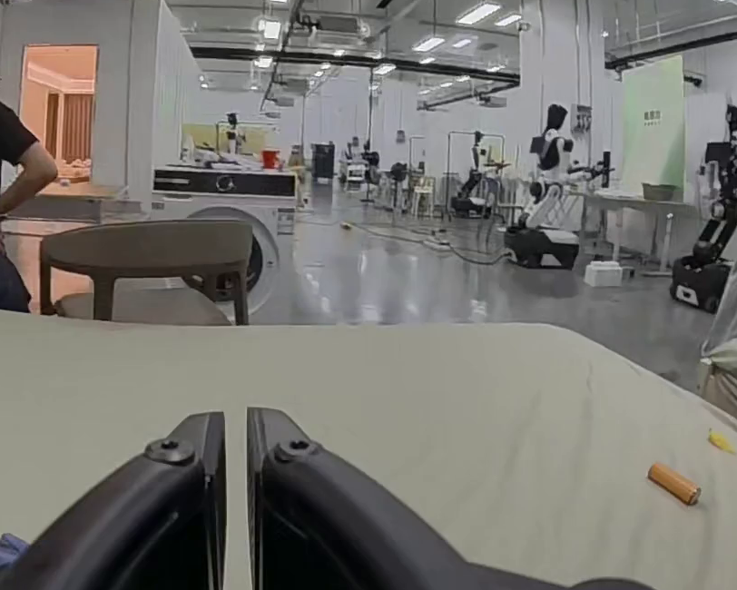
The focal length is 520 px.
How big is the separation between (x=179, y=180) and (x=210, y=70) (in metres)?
6.446

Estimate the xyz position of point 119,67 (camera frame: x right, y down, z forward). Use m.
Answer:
(-3.235, -2.967, 5.752)

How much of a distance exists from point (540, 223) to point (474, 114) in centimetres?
368.7

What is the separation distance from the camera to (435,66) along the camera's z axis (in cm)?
752.8

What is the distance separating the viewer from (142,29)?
18.694 feet

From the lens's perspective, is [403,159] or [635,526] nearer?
[635,526]

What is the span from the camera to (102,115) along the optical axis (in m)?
5.890

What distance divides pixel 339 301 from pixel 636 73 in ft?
14.194

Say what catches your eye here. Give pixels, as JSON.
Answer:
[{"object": "orange cylinder", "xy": [674, 484]}]

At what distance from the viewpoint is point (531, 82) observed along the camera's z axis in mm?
6767

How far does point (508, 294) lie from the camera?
3.892 m

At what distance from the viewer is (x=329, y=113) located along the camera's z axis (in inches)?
300.61

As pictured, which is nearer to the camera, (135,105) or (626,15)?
(135,105)

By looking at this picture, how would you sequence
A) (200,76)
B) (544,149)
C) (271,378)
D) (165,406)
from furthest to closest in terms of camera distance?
(200,76)
(544,149)
(271,378)
(165,406)

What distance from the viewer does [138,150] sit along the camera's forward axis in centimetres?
610.7

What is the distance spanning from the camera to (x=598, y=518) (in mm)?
499

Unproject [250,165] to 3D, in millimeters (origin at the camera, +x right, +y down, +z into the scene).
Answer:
(-483, -535, 2055)

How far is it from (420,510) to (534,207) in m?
4.801
